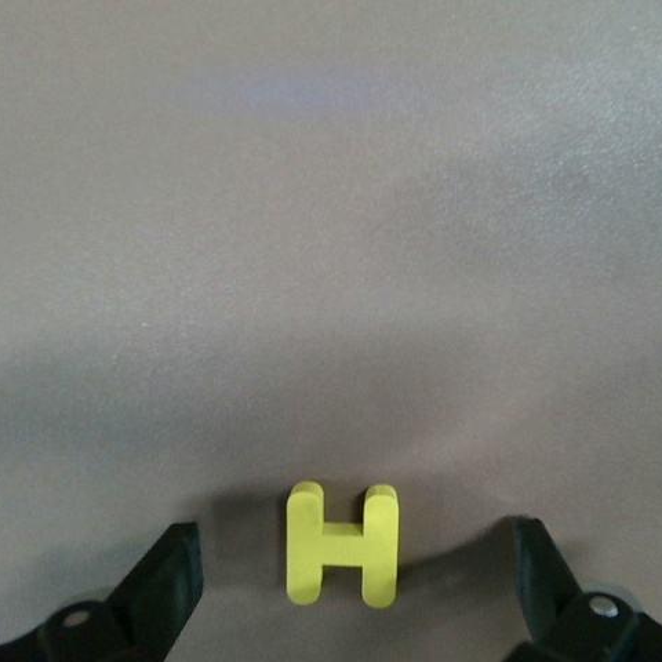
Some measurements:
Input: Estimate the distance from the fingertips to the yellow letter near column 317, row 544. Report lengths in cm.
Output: 2.7 cm
